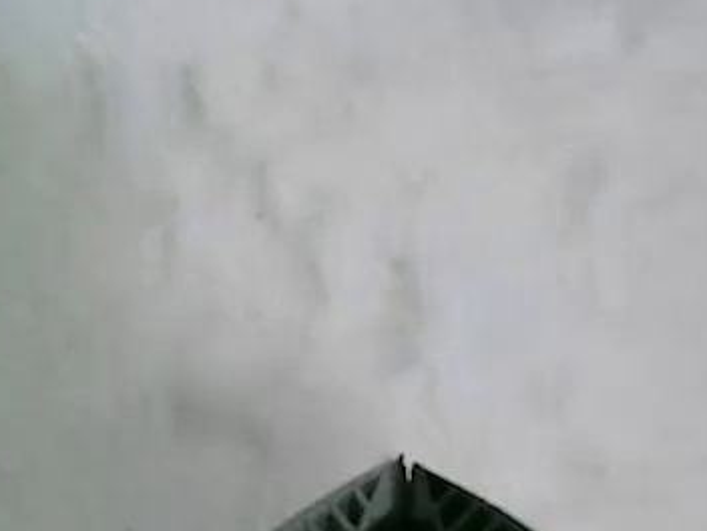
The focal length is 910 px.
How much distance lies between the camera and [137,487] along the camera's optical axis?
0.155 m

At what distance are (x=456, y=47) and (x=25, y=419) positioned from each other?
9.6 centimetres

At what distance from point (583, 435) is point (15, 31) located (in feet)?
0.386

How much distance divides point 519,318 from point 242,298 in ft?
0.151

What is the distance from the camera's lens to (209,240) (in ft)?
0.512

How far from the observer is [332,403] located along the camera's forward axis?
0.492ft

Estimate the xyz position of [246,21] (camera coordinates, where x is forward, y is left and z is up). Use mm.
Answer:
(157, 18, 41)

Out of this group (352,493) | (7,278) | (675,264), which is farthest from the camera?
(7,278)

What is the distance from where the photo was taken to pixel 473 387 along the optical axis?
5.72 inches

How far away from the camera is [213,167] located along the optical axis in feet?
0.514

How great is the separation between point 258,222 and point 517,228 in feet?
0.141

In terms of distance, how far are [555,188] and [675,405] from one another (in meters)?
0.039

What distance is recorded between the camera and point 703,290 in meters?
0.139

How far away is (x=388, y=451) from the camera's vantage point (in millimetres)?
147

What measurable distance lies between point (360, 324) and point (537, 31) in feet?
0.182

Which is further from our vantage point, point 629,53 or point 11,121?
point 11,121

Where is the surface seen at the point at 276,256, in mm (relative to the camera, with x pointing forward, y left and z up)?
(154, 13, 1)

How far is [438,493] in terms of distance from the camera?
0.117 meters

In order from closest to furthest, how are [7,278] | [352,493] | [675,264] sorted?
[352,493], [675,264], [7,278]

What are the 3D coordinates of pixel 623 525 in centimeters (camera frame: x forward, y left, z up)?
(13.9, -4.2, -4.1)

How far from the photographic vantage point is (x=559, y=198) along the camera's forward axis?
0.475ft

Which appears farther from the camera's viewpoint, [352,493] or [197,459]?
[197,459]
